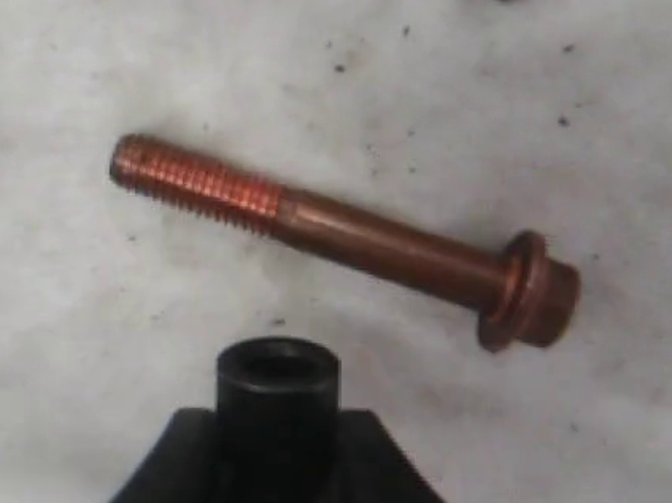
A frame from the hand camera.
(1) How far is the spot at (x=94, y=419) from me, looking through this camera?
Solution: 5.5 inches
(2) Determine whether the spot at (x=598, y=292) or the sleeve at (x=274, y=460) is closer to the camera.
Solution: the sleeve at (x=274, y=460)
(3) Depth estimate for the spot at (x=278, y=359), please.
Solution: 4.4 inches
(4) distance camera the bolt at (x=348, y=243)
Solution: 4.7 inches
(5) Tell me the distance from the viewpoint to the spot at (x=220, y=432).
Solution: 4.2 inches
